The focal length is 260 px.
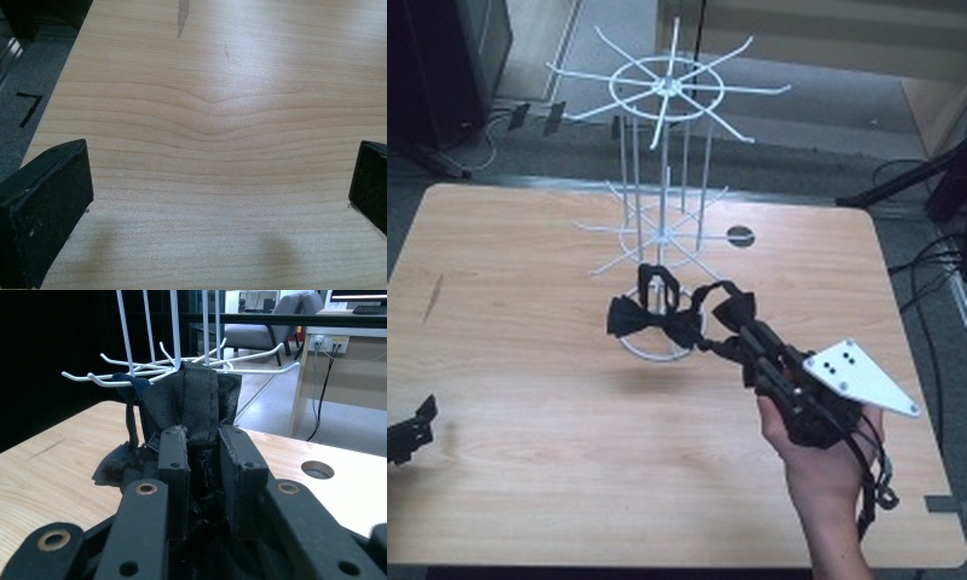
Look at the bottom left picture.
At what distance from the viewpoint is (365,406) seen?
1380mm

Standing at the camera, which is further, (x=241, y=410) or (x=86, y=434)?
(x=241, y=410)

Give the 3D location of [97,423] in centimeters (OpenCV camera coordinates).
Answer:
(-22.3, -2.7, 60.0)

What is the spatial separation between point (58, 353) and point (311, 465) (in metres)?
1.20

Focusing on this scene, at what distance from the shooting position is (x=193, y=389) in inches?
4.33

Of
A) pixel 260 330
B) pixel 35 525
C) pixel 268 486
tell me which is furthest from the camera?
pixel 260 330

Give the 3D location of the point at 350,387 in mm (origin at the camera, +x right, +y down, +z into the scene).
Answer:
(791, -242, 1361)

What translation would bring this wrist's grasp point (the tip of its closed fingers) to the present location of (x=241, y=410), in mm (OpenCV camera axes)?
(384, -209, 2059)

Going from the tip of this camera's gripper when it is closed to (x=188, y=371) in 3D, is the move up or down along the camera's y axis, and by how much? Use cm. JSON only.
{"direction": "up", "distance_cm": 3.4}

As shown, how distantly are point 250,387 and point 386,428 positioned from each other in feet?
3.81

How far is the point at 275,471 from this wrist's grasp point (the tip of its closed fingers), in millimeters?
352

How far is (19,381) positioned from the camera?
3.532ft

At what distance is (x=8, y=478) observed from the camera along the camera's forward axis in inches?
17.02

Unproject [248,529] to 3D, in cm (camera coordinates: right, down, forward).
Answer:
(1.6, 2.9, 8.0)

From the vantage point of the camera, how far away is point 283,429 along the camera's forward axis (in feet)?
6.15

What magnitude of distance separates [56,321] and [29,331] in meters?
0.14

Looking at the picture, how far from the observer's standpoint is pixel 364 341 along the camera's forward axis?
1.24 metres

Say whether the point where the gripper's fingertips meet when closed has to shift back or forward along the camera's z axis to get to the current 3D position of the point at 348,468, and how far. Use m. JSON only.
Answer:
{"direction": "forward", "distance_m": 0.329}

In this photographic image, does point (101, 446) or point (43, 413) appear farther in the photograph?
point (43, 413)

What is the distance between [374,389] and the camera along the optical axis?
52.19 inches

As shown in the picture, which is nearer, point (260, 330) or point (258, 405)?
point (258, 405)

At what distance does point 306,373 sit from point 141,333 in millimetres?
895

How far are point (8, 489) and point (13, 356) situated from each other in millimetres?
864

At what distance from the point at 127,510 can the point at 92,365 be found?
148.4 cm

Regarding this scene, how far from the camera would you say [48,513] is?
0.36 meters

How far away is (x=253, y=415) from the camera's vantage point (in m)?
2.09

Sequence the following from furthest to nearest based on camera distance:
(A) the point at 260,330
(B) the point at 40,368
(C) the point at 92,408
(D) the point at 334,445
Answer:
(A) the point at 260,330, (D) the point at 334,445, (B) the point at 40,368, (C) the point at 92,408
